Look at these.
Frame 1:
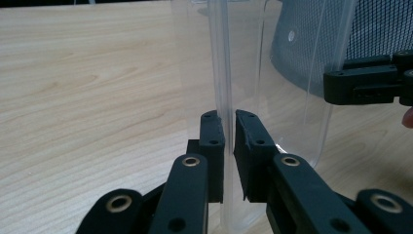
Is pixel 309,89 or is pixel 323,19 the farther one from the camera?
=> pixel 309,89
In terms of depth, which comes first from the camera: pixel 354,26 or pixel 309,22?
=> pixel 309,22
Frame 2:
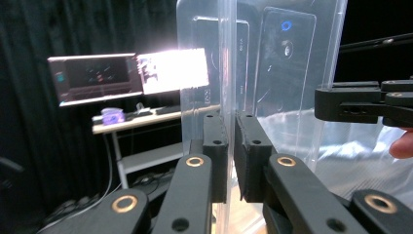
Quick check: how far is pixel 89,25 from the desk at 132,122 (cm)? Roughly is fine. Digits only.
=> 97
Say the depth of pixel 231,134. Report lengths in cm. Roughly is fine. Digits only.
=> 10
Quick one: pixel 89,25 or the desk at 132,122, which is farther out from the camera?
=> pixel 89,25
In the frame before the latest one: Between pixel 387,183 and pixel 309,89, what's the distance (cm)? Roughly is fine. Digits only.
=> 13
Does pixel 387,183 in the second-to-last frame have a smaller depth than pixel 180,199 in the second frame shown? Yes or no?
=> no
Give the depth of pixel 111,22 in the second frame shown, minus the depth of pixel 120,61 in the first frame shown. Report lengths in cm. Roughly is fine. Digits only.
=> 151
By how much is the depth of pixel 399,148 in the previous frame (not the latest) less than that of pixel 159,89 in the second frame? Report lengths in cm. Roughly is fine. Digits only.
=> 156
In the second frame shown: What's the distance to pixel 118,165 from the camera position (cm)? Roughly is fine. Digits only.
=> 168
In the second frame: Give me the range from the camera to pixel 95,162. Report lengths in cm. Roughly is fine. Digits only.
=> 182
